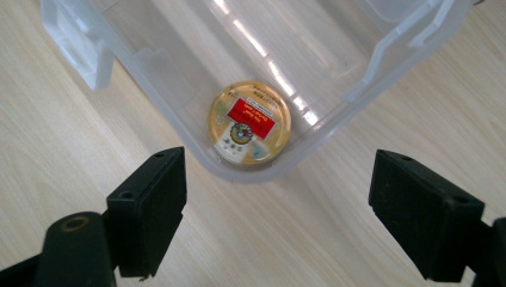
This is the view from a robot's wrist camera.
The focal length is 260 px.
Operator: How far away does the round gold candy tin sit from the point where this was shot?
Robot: 21.5 cm
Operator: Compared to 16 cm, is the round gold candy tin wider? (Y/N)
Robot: N
